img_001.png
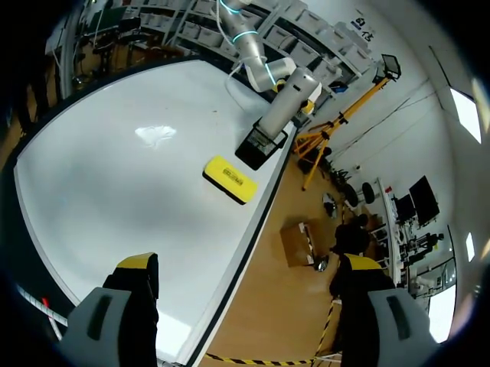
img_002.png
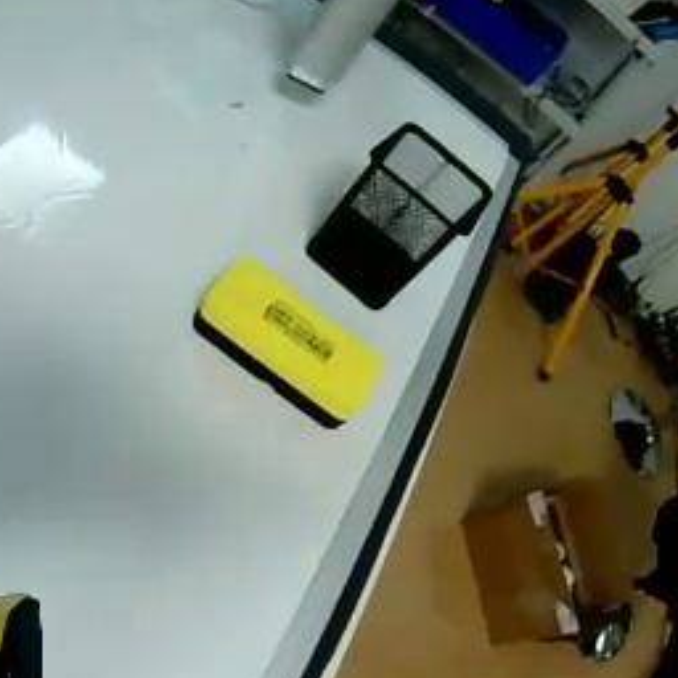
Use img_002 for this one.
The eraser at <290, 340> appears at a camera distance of 0.313 m.
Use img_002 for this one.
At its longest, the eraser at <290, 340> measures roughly 0.112 m.
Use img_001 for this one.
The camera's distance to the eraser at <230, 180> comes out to 0.314 m.
